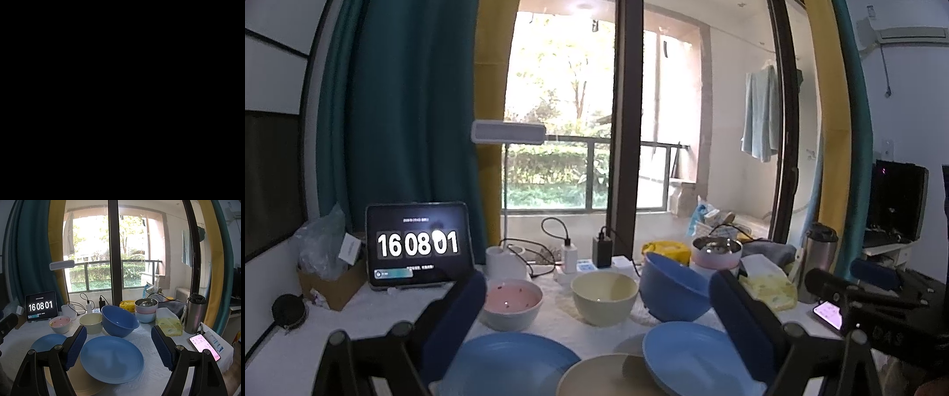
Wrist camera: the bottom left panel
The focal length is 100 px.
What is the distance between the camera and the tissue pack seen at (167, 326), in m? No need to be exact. From the lens, the tissue pack seen at (167, 326) is about 0.39 m away.
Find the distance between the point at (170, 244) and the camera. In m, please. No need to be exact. The camera is separated from the point at (170, 244) by 1.94 m.
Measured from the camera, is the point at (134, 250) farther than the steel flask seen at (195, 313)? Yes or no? Yes.
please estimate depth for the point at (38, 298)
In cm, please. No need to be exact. From the lens, the point at (38, 298) is about 53 cm away.
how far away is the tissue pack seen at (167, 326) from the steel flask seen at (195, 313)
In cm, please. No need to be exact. As the crow flies, the steel flask seen at (195, 313) to the tissue pack seen at (167, 326) is 13 cm.
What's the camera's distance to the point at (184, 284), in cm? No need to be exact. In camera coordinates, the point at (184, 284) has a depth of 228 cm.
